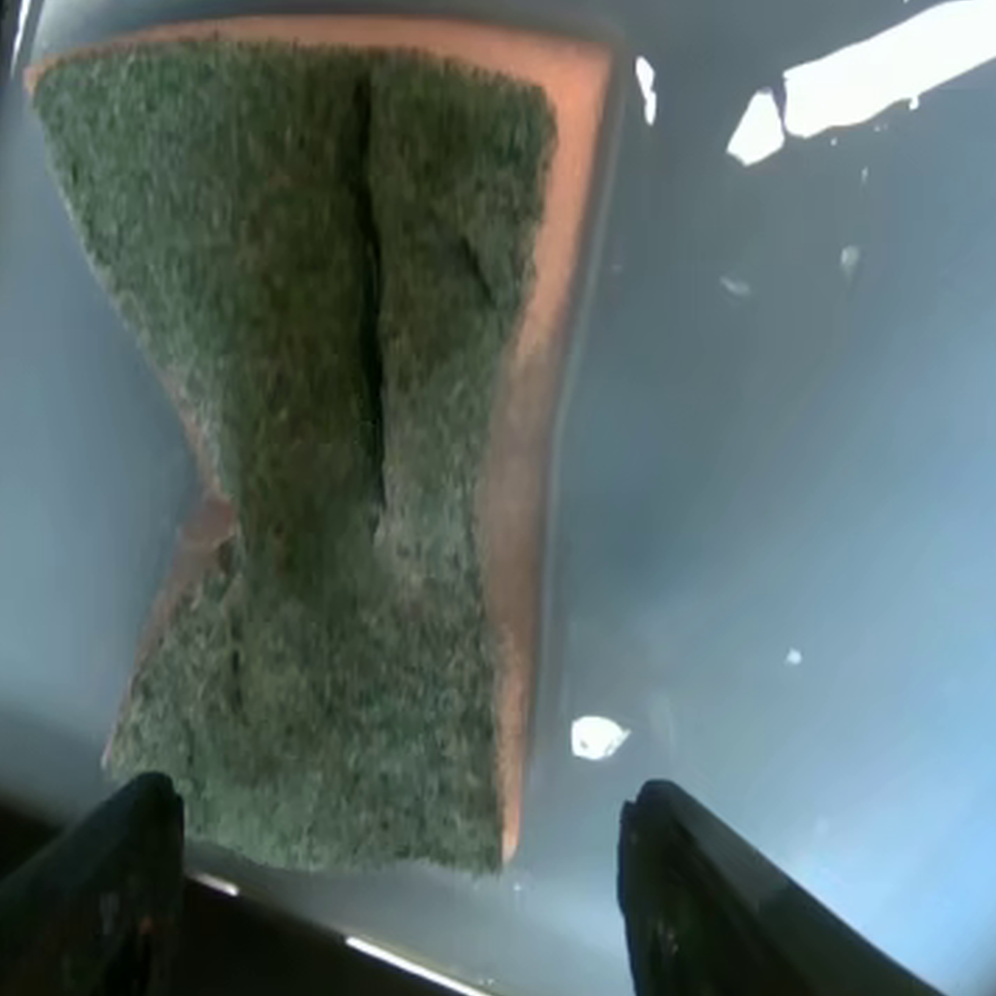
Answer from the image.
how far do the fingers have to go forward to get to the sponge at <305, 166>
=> 0.8 centimetres
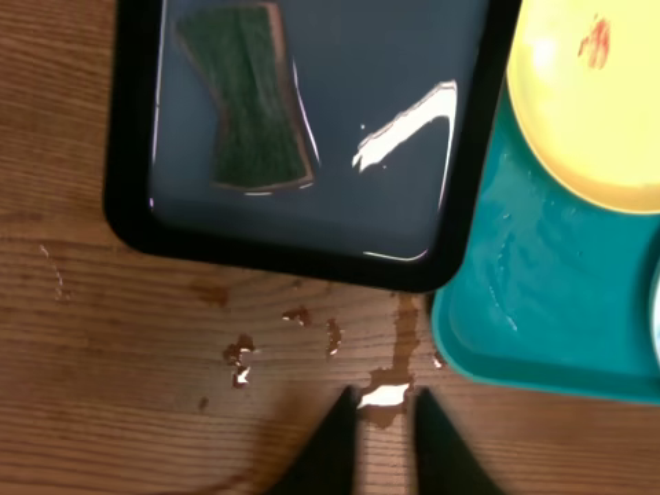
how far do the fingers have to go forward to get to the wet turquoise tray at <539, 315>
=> 17.9 centimetres
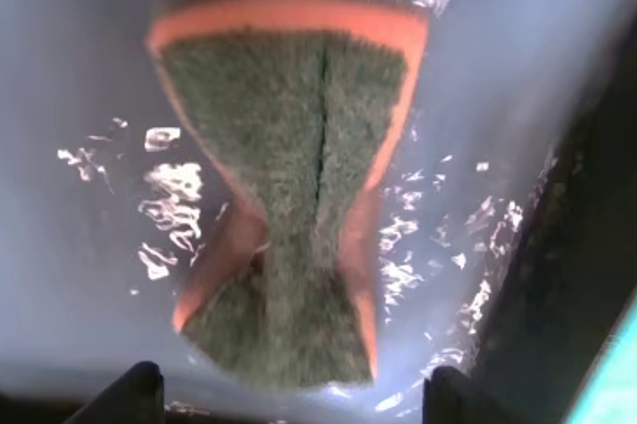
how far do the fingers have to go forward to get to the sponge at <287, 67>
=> 3.1 centimetres
